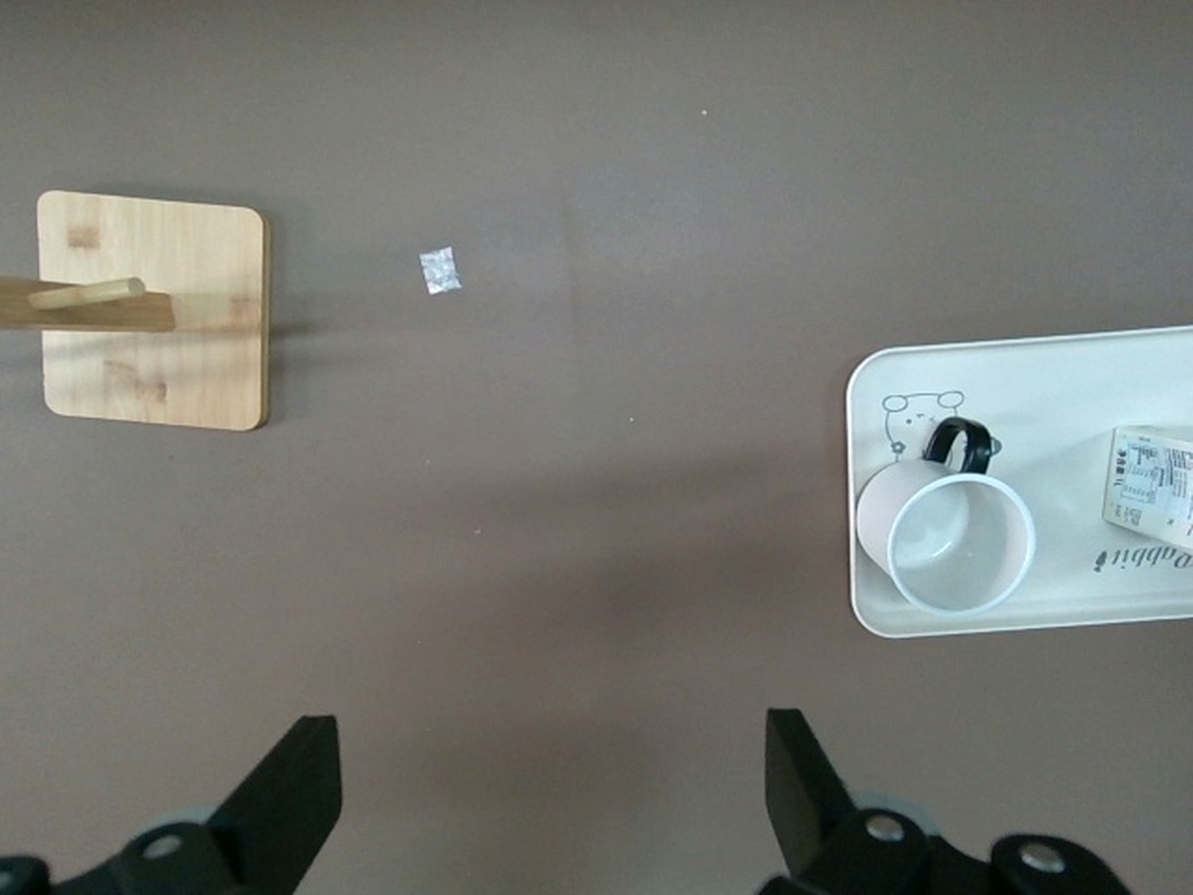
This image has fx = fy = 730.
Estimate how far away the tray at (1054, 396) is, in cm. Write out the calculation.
Physical size ≈ 21.8 cm
Edge pixels: (1013, 342), (1032, 627)
Size in the image = √((1032 - 1013)² + (627 - 342)²) = 286 px
Depth = focal length × physical size / size in the image = 730 × 21.8 / 286 = 55.6 cm
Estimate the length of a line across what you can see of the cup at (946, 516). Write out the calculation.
Physical size ≈ 11.1 cm
Edge pixels: (902, 460), (1008, 595)
Size in the image = √((1008 - 902)² + (595 - 460)²) = 172 px
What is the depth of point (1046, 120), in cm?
49.6
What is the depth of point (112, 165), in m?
0.510
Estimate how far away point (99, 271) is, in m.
0.513
